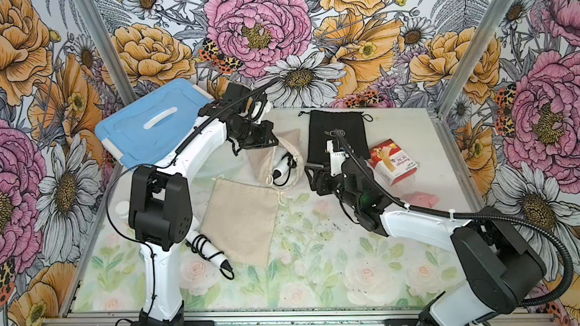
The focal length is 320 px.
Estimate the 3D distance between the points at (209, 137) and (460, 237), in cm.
46.1
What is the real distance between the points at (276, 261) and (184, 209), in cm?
41.7
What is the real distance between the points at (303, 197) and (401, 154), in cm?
35.5
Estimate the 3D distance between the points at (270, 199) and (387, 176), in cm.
37.6
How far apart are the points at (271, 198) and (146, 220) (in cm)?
48.2
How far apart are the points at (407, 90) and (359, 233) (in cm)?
60.6
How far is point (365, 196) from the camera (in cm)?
70.6
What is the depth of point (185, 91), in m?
1.056
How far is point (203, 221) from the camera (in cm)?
94.4
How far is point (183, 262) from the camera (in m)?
0.875
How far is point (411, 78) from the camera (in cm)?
117.6
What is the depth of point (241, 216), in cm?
95.6
